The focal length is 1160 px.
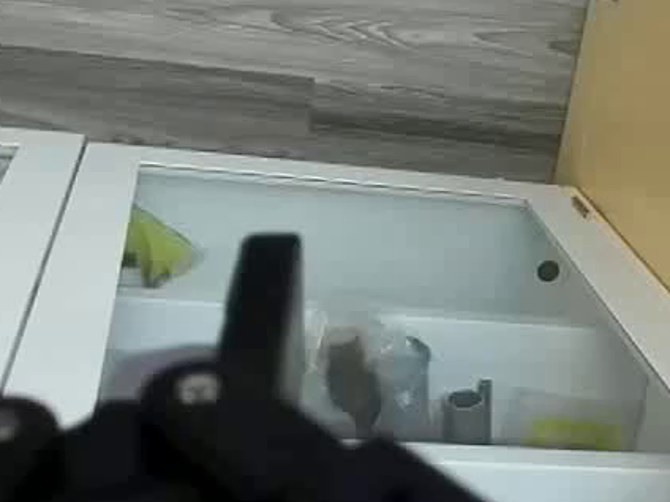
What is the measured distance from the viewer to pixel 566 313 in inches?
51.76

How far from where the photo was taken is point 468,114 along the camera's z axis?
155.6 cm

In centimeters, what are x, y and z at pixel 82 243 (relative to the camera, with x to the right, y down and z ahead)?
(-23.2, -0.8, 109.1)

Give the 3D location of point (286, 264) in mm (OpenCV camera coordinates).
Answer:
(-6, 2, 145)

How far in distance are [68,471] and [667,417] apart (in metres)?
0.958

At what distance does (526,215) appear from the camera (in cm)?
144.4

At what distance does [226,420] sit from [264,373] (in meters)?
0.013

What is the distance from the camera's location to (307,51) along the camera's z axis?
1498 mm

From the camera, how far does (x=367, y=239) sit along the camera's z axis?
1441mm

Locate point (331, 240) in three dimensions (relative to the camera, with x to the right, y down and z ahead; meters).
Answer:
(-0.004, -0.014, 1.434)

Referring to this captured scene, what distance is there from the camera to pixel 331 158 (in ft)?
5.113

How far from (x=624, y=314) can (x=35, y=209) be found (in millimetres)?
586

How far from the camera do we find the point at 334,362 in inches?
44.50

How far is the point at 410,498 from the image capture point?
0.308 feet

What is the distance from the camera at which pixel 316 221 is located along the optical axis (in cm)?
142.6
